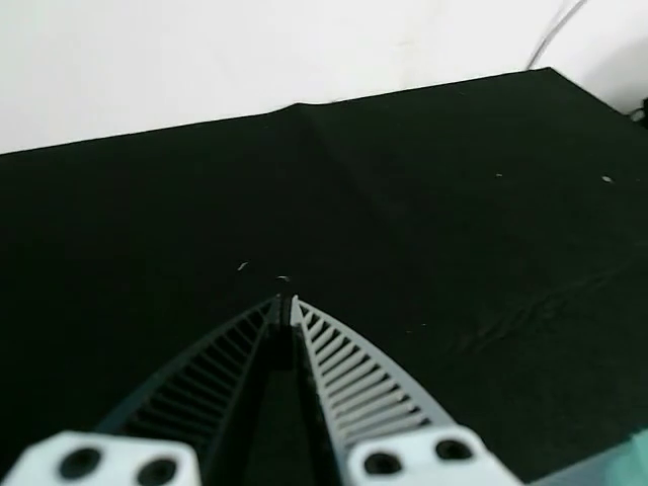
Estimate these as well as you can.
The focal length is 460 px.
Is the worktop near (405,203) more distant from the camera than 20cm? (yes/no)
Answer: Yes.
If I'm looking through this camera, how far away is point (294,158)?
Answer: Roughly 41cm.
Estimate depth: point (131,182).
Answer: Roughly 37cm.
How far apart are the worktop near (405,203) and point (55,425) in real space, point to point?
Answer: Roughly 29cm.
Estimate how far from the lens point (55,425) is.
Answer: Roughly 25cm.
